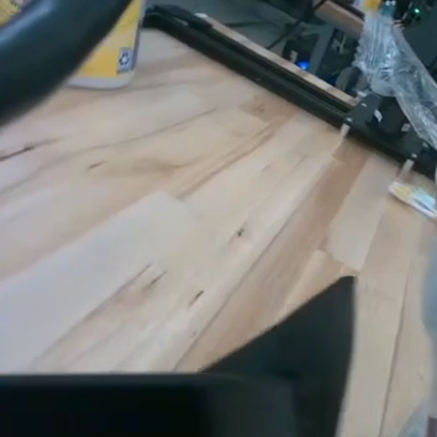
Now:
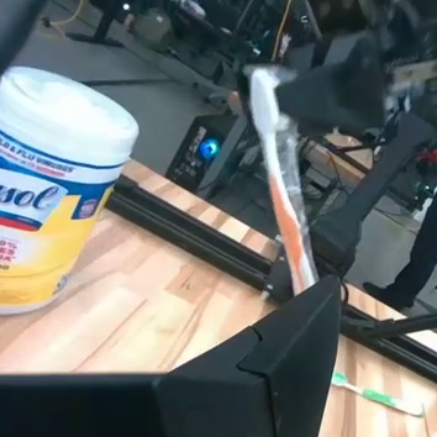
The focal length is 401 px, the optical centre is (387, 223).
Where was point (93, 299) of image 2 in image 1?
[161, 96]
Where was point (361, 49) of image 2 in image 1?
out of view
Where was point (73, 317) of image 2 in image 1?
[140, 103]
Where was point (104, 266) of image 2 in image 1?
[175, 77]
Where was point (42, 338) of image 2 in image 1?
[107, 109]
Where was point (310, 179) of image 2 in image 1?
hidden
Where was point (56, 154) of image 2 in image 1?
out of view
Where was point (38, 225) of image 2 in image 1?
out of view
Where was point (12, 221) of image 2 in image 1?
out of view
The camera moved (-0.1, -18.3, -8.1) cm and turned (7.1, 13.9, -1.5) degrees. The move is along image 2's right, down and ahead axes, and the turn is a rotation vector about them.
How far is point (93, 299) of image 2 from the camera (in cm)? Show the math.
Same point in image 1: (161, 96)
Lens distortion: too large to triangulate
Depth by eye: about 45.3 cm
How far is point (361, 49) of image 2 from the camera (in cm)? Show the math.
Same point in image 1: out of view, so can't triangulate
Depth by eye: about 25.2 cm
